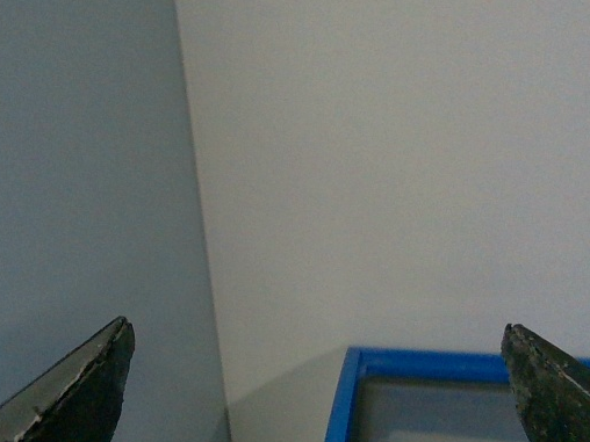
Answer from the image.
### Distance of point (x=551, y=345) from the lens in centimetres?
9.2 centimeters.

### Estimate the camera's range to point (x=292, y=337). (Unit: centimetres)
71.2 centimeters.

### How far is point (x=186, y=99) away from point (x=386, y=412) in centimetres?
49.5 centimeters.

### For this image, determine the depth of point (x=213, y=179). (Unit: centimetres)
66.9 centimeters.

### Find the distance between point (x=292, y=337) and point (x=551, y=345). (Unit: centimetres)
64.1 centimeters.

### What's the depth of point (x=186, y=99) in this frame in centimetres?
64.2 centimeters.

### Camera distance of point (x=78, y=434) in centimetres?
7.5 centimeters.

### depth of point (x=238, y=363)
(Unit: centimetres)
73.8 centimeters.

